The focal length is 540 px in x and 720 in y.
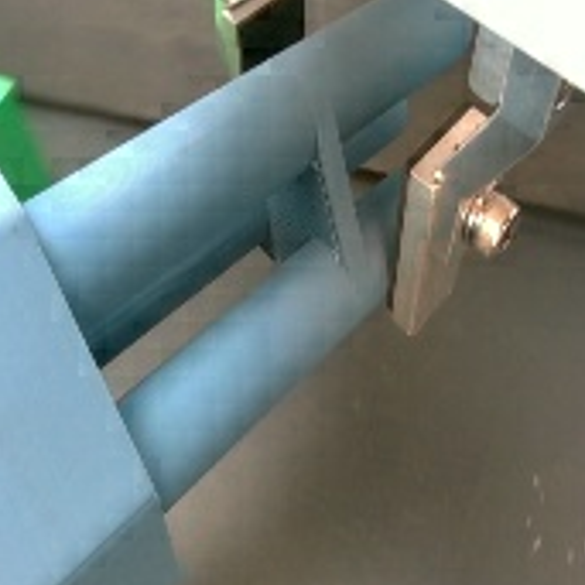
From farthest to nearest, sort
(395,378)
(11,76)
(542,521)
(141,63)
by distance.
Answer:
1. (11,76)
2. (141,63)
3. (395,378)
4. (542,521)

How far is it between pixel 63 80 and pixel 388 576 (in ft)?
0.892

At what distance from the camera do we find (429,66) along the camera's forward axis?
0.125m

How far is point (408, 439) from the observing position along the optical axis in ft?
0.731

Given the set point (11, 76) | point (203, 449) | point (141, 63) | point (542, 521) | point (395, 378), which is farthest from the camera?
point (11, 76)

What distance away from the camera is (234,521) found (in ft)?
0.693

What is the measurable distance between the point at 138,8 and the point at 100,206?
0.801 ft

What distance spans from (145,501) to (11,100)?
23.7 centimetres

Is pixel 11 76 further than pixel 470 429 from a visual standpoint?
Yes

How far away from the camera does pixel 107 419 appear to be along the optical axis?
7.9 cm

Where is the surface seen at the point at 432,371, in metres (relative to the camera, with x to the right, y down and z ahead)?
(0.063, 0.027, 0.237)

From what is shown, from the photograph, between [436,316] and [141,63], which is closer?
[436,316]

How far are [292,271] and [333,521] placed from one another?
4.63 inches

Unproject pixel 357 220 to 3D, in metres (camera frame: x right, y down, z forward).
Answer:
(0.016, -0.013, 0.129)

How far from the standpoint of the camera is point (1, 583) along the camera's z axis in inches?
2.69

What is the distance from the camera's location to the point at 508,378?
23.4cm

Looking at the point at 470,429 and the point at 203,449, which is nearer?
the point at 203,449

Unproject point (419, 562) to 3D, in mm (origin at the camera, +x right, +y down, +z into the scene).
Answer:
(49, 78, 200)

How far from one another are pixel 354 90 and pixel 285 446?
0.138m

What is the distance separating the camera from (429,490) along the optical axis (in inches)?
8.36

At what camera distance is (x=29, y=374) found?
0.076m

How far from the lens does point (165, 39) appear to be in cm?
30.1

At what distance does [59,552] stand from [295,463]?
155 mm
